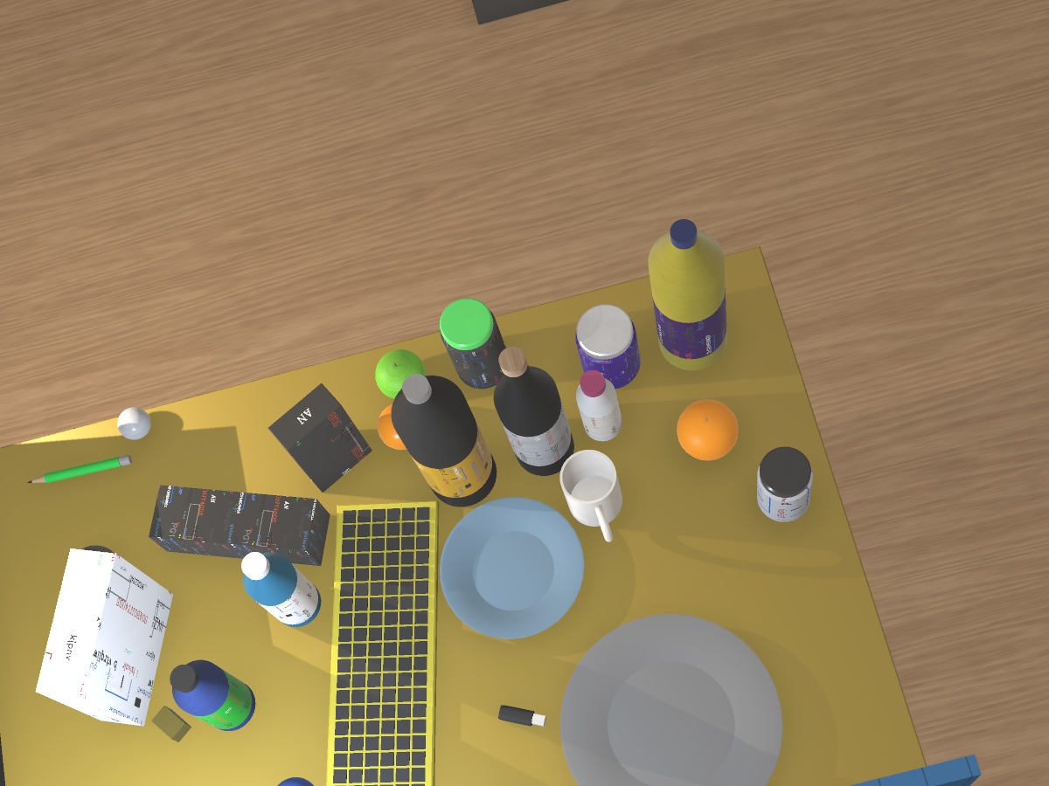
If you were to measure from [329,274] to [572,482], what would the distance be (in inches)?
40.83

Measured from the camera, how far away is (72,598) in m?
1.839

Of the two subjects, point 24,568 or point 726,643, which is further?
point 24,568

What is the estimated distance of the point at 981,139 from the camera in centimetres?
281.2

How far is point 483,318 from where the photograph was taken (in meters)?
1.958

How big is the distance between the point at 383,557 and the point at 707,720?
1.465 feet

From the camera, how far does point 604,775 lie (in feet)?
6.147

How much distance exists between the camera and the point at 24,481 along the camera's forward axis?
212.0 cm

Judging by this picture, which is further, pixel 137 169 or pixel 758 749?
pixel 137 169

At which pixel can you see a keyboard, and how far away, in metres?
(384, 645), 1.958 metres

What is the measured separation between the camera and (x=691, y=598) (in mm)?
1946

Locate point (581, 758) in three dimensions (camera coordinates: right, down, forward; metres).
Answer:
(0.067, 0.430, 1.881)

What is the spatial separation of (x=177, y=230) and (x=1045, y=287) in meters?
1.549

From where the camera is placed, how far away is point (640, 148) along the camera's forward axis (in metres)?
2.894

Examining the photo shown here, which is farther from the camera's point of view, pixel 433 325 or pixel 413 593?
pixel 433 325

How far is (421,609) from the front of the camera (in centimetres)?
197.1

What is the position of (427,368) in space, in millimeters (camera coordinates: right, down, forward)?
(-128, -32, 2102)

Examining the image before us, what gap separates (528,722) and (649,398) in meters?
0.439
